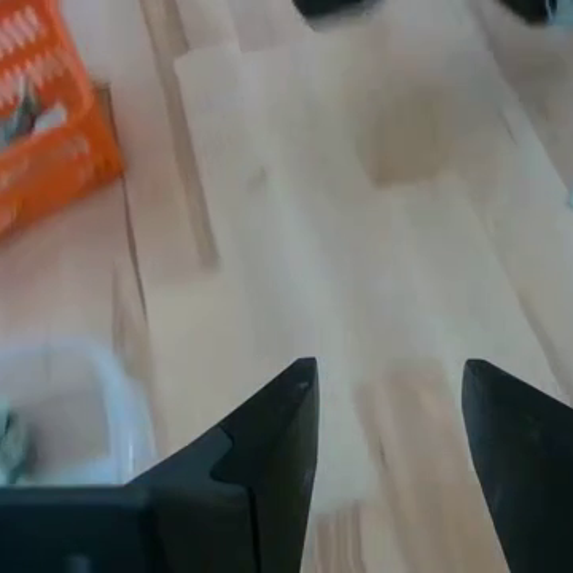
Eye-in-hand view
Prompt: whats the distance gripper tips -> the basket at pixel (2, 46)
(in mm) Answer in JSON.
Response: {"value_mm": 329}

